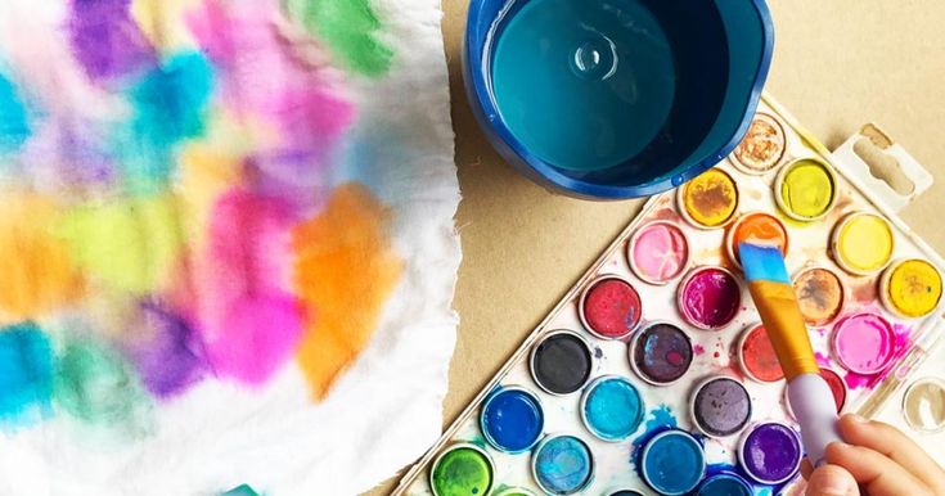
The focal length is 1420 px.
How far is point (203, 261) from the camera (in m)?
0.50
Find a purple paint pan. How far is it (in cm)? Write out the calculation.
Location: (770, 452)
Edges: (738, 454), (802, 451)
Apparent size = sqrt((802 - 738)**2 + (454 - 451)**2) = 64 px
True size ~ 2.4 cm
Distance from the camera = focal length * true size / apparent size = 1420 * 2.4 / 64 = 53.2 cm
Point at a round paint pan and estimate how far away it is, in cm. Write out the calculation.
Location: (610, 307)
Edges: (601, 276), (619, 338)
Apparent size = sqrt((619 - 601)**2 + (338 - 276)**2) = 65 px
True size ~ 2.4 cm
Distance from the camera = focal length * true size / apparent size = 1420 * 2.4 / 65 = 52.4 cm
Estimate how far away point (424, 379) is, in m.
0.51
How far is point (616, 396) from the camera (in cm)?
51.8
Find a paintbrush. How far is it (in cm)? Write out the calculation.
Location: (790, 347)
Edges: (754, 242), (823, 460)
Apparent size = sqrt((823 - 754)**2 + (460 - 242)**2) = 229 px
True size ~ 8.2 cm
Distance from the camera = focal length * true size / apparent size = 1420 * 8.2 / 229 = 50.8 cm
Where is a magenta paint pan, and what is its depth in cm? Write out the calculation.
Location: (709, 297)
Edges: (680, 314), (737, 282)
Apparent size = sqrt((737 - 680)**2 + (314 - 282)**2) = 65 px
True size ~ 2.4 cm
Distance from the camera = focal length * true size / apparent size = 1420 * 2.4 / 65 = 52.4 cm
